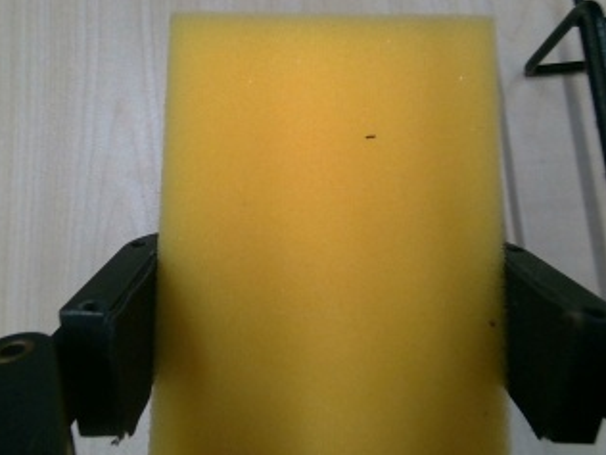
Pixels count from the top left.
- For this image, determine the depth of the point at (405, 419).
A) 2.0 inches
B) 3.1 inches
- B) 3.1 inches
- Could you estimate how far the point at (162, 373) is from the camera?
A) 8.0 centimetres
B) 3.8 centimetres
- A) 8.0 centimetres
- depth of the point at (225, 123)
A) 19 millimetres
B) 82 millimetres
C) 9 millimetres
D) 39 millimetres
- B) 82 millimetres
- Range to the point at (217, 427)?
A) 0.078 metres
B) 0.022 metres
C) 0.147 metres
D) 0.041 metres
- A) 0.078 metres
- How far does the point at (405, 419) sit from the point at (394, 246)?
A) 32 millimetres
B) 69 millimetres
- A) 32 millimetres
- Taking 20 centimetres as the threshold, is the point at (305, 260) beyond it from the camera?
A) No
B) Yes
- A) No
